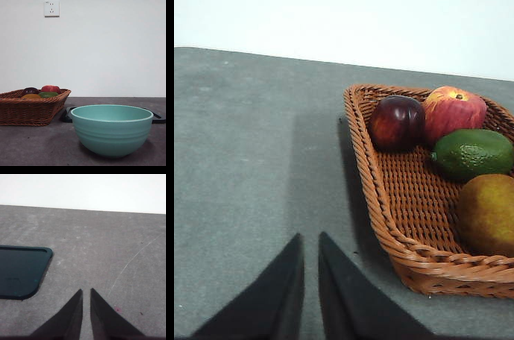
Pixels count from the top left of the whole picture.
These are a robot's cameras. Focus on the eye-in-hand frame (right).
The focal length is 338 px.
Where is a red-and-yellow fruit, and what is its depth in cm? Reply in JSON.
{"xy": [454, 111], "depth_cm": 37.1}
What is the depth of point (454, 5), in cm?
65.2
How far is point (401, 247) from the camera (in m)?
0.204
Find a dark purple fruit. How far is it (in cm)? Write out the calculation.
Position in the image: (397, 121)
Opposite edges: (396, 95), (396, 151)
Size in pixels = 151 − 95 = 56 px
Actual size ≈ 6.4 cm
Distance = focal length × actual size ÷ size in pixels = 338 × 6.4 ÷ 56 = 38.6 cm
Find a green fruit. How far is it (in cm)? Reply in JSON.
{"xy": [474, 152], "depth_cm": 33.1}
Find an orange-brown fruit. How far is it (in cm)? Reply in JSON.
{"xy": [500, 215], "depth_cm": 25.4}
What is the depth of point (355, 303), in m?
0.077
